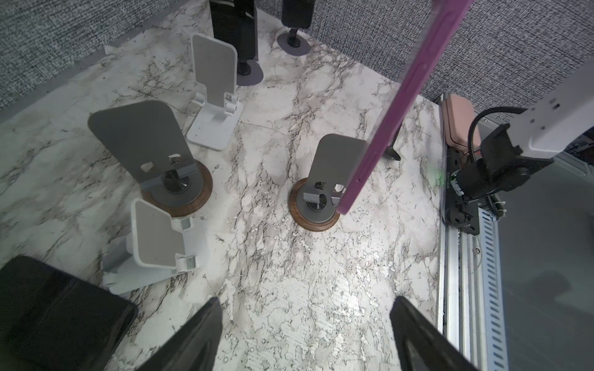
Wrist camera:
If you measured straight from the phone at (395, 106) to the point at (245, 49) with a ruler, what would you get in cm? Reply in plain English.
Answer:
From the phone at (395, 106) to the point at (245, 49) it is 39.5 centimeters.
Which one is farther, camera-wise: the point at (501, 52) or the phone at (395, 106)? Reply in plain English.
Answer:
Checking the point at (501, 52) against the phone at (395, 106), the farther from the camera turns out to be the point at (501, 52).
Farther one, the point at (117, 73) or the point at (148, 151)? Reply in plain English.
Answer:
Of the pair the point at (117, 73) and the point at (148, 151), the one farther out is the point at (117, 73).
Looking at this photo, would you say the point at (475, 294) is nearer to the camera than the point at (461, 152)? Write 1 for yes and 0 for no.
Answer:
1
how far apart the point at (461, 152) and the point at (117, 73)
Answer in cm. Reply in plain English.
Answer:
In the real scene, the point at (461, 152) and the point at (117, 73) are separated by 73.7 centimeters, point to point.
